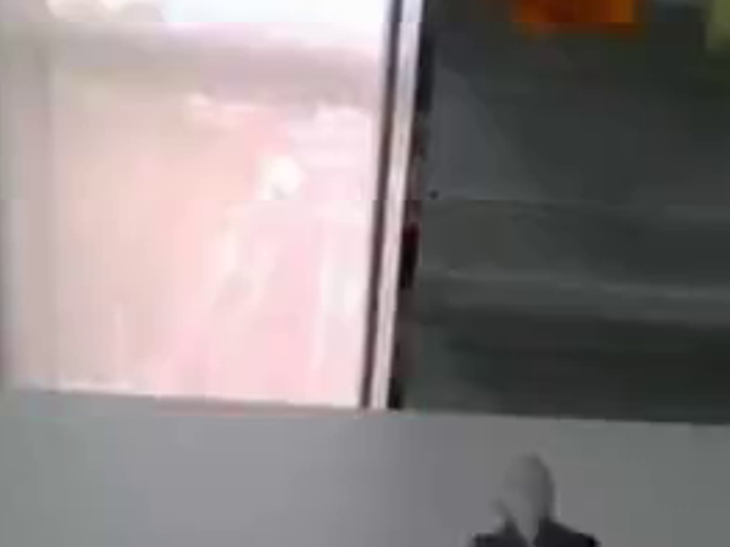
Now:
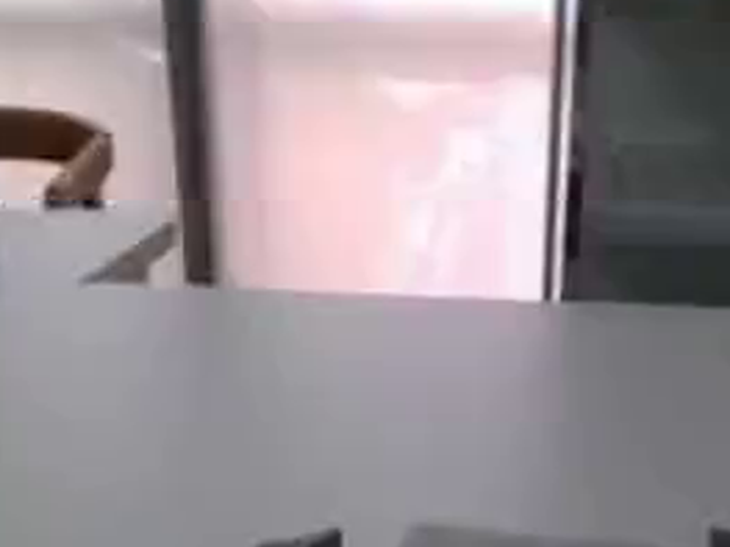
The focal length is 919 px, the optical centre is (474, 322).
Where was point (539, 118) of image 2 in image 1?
[366, 161]
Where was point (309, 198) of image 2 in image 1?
[104, 232]
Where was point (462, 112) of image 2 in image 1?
[280, 150]
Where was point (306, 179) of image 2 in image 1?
[101, 211]
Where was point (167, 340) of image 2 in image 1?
out of view
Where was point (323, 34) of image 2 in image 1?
[127, 54]
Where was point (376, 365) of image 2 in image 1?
[175, 510]
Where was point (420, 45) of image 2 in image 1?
[237, 75]
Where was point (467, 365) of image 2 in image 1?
[294, 509]
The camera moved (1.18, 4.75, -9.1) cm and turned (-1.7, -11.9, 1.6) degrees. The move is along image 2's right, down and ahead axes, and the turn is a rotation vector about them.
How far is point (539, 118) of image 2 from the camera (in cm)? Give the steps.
Match in image 1: (366, 161)
Lens distortion: small
With the camera's turn undone = (366, 161) rotated by (1.7, 11.9, -1.6) degrees = (553, 134)
Shift in y = 134 - 118 = 16 px
Pixels from centre = 134 - 322 = -188 px
Depth = (focal length * move down - pixels from centre * move ahead) / shift = (919 * 4.75 - (-188) * (-9.1)) / 16 = (4365.25 - 1710.8) / 16 = 2654.45 / 16 = 165.9 cm
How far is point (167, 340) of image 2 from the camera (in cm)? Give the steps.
Match in image 1: out of view, so can't triangulate
Depth by eye ≈ 53.3 cm
